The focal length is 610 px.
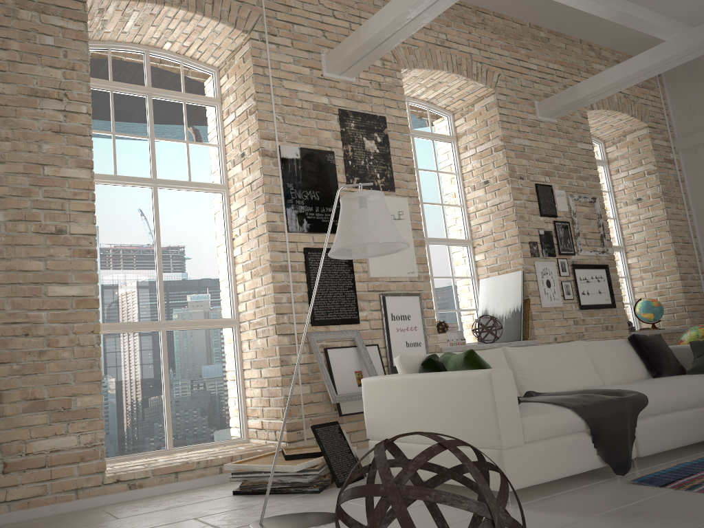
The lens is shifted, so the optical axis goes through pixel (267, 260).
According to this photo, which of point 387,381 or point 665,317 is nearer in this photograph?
point 387,381

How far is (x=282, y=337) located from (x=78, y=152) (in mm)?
2134

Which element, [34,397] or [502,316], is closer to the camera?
[34,397]

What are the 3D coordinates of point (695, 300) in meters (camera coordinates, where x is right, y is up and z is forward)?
(5.84, -0.54, 8.37)

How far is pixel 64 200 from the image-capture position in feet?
14.2

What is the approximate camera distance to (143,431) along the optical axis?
4.99 m

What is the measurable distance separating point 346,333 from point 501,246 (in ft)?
8.86

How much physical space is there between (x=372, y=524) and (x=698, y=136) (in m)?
9.48

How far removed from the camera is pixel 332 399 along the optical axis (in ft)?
15.8

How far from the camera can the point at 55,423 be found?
4028 millimetres

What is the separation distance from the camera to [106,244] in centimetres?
515

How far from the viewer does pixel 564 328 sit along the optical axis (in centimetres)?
684

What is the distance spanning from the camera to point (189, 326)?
5321 millimetres

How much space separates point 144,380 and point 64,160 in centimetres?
189

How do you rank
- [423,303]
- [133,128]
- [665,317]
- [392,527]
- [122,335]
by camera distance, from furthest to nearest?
[665,317] → [423,303] → [133,128] → [122,335] → [392,527]

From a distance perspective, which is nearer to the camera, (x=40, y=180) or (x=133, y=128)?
(x=40, y=180)

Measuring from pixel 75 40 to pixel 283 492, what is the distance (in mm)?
3571

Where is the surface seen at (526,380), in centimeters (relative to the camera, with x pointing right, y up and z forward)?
(183, -85, 435)

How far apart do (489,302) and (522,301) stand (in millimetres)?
440

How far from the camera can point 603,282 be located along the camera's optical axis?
7.38 meters

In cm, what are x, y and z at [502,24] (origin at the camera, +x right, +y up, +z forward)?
(284, 287, 743)

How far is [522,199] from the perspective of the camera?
273 inches

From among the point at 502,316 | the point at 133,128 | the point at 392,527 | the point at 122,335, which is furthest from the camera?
the point at 502,316
